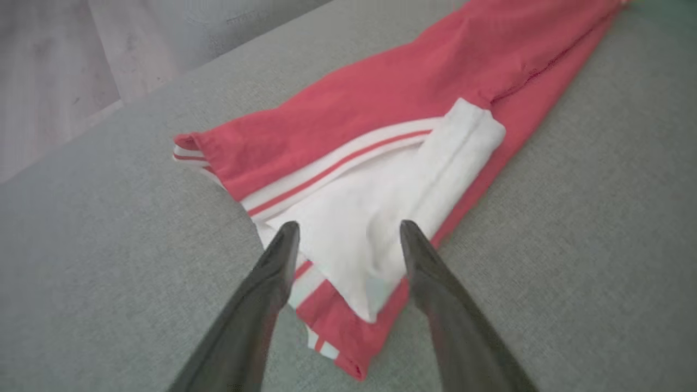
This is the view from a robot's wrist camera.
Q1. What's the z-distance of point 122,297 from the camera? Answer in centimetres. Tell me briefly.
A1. 15.5 cm or so.

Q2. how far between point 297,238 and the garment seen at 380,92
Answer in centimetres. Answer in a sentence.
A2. That's roughly 12.0 cm.

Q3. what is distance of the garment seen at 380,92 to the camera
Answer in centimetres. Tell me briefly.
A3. Approximately 17.3 cm.

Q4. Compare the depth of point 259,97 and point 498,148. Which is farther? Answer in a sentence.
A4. The farther one is point 259,97.

